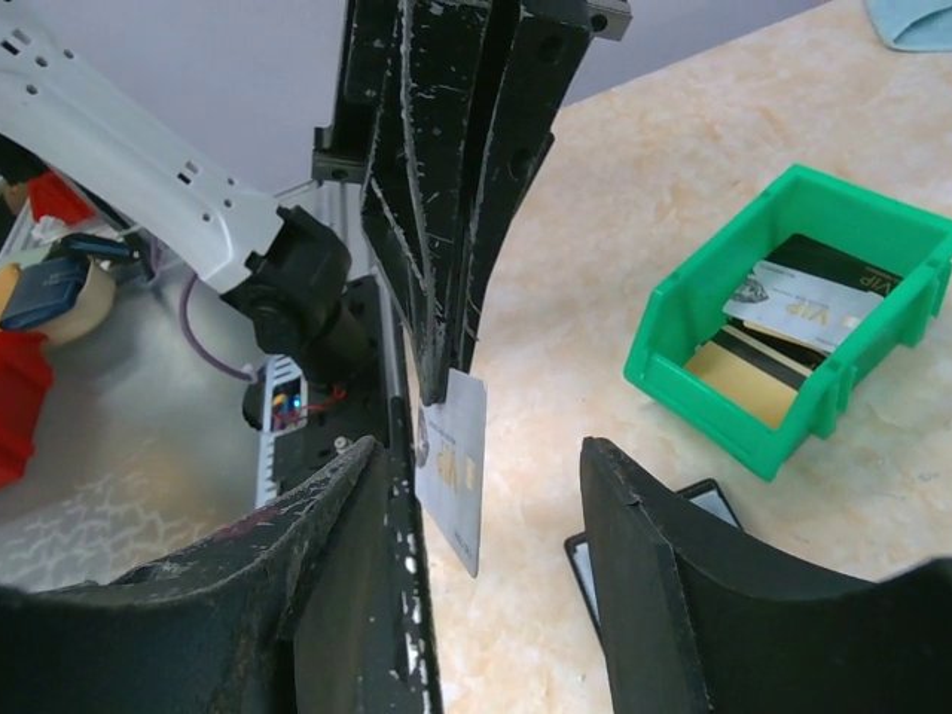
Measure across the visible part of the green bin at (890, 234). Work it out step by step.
Physical size ≈ 18.5 cm
Edge pixels: (686, 420), (895, 201)
Apparent size = √((895 − 686)² + (420 − 201)²) = 303 px
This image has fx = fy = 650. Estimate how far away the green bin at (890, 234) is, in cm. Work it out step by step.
Distance = focal length × physical size / apparent size = 650 × 18.5 / 303 = 39.7 cm
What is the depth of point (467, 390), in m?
0.191
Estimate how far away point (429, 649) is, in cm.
40.2
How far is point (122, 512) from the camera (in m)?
0.547
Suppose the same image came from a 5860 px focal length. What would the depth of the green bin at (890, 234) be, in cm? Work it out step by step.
Distance = focal length × physical size / apparent size = 5860 × 18.5 / 303 = 357.8 cm
